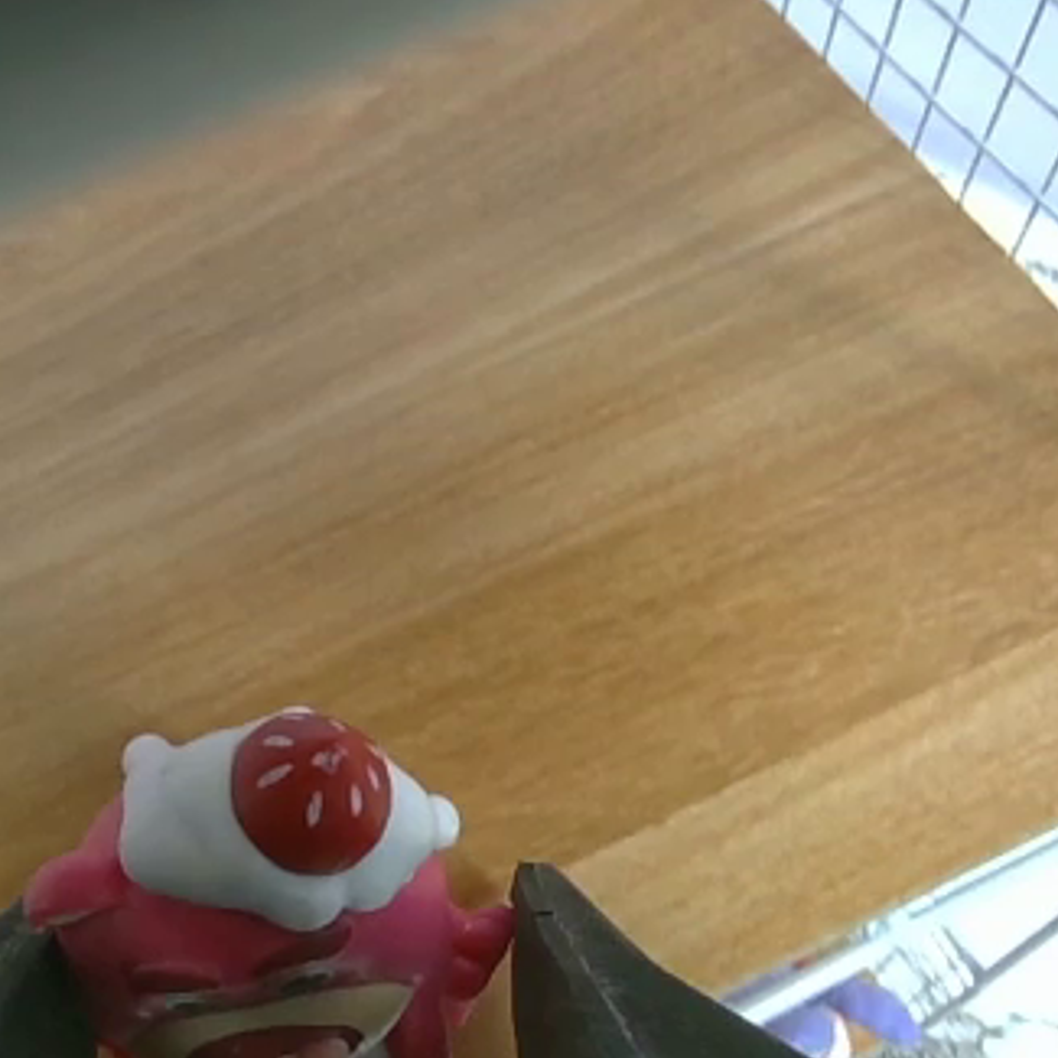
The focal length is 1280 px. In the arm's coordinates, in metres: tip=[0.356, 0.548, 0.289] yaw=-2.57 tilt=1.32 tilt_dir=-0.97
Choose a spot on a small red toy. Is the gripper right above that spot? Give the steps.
Small red toy: pixel (258, 926)
Where the gripper would land: (304, 875)
Gap right in the image ≈ -0.001 m
Gap up in the image ≈ -0.012 m
Image right, in the arm's axes = (cos(yaw), sin(yaw)) = (cos(-2.57), sin(-2.57)) = (-0.841, -0.541)
Image up, in the arm's axes = (-sin(yaw), cos(yaw)) = (0.541, -0.841)
Move = gap right · image right + gap up · image up = -0.001 · (-0.841, -0.541) + (-0.012) · (0.541, -0.841) = (-0.006, 0.011) m
Target = tip + move = (0.356, 0.548) + (-0.006, 0.011) = (0.350, 0.559) m
Distance to move = √((-0.006)² + 0.011²) = 0.013 m
Lined up (within 0.02 m)? 0.013 < 0.02, so yes
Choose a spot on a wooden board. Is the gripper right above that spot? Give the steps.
Wooden board: pixel (548, 405)
Where the gripper would land: (304, 875)
Gap right in the image ≈ 0.034 m
Gap up in the image ≈ 0.077 m
Image right, in the arm's axes = (cos(yaw), sin(yaw)) = (cos(-2.57), sin(-2.57)) = (-0.841, -0.541)
Image up, in the arm's axes = (-sin(yaw), cos(yaw)) = (0.541, -0.841)
Move = gap right · image right + gap up · image up = 0.034 · (-0.841, -0.541) + 0.077 · (0.541, -0.841) = (0.013, -0.083) m
Target = tip + move = (0.356, 0.548) + (0.013, -0.083) = (0.369, 0.465) m
Distance to move = √(0.013² + (-0.083)²) = 0.084 m
Lined up (within 0.02 m)? 0.084 ≥ 0.02, so no
